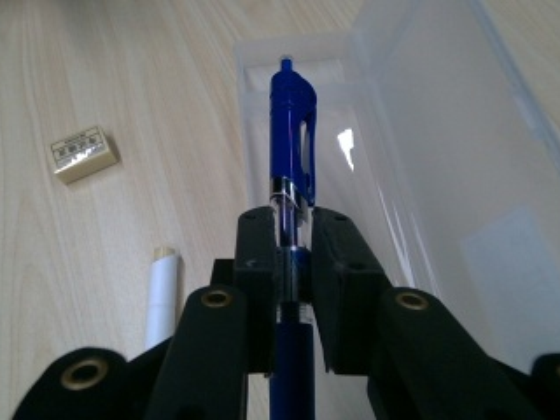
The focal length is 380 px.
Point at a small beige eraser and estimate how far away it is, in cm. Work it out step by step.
Location: (83, 154)
Opposite edges: (52, 166), (107, 143)
Apparent size = √((107 - 52)² + (166 - 143)²) = 60 px
True size ≈ 3.1 cm
Depth = focal length × true size / apparent size = 380 × 3.1 / 60 = 19.6 cm
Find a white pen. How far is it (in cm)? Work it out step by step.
Location: (161, 284)
Opposite edges: (147, 297), (175, 299)
Apparent size = √((175 - 147)² + (299 - 297)²) = 28 px
True size ≈ 1.3 cm
Depth = focal length × true size / apparent size = 380 × 1.3 / 28 = 17.6 cm
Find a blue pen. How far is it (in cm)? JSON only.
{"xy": [293, 93], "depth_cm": 11.7}
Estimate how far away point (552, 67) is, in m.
0.23
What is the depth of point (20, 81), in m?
0.25
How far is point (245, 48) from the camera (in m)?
0.25
